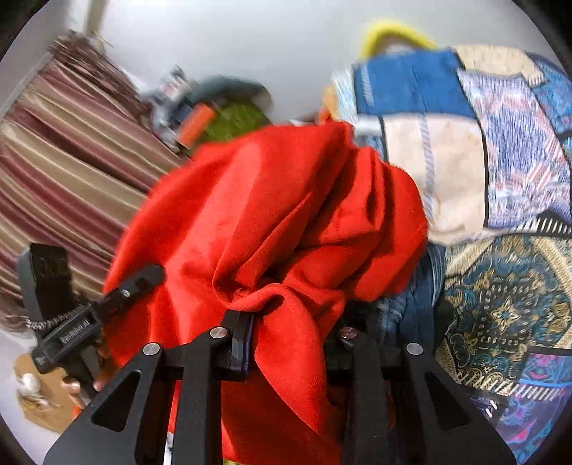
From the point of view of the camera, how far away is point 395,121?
0.238m

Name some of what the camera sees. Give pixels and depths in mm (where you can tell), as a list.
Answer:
- striped curtain [53,161]
- red garment [268,214]: 88 mm
- patchwork bedspread [501,178]

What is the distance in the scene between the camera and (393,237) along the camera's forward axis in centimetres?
10.1

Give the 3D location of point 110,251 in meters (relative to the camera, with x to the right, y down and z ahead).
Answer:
(-1.135, 0.101, 1.165)

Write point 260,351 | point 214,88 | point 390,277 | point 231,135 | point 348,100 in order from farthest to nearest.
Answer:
point 231,135, point 214,88, point 348,100, point 390,277, point 260,351

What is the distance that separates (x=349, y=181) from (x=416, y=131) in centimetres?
22.8

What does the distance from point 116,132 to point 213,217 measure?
1697 mm

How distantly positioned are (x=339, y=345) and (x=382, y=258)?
0.051m

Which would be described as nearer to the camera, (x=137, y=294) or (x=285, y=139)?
(x=285, y=139)

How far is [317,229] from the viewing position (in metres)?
0.096

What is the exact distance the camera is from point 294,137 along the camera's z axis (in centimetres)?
9.5

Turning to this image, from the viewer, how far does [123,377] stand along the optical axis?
51 millimetres

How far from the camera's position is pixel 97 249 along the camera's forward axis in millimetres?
1104

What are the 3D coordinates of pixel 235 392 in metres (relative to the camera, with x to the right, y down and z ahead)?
(-0.017, 0.064, 0.072)

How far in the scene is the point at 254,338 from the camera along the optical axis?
8.1 cm

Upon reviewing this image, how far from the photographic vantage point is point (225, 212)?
0.101 metres

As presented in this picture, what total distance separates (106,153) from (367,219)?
172.6 cm

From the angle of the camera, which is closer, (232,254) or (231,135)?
(232,254)
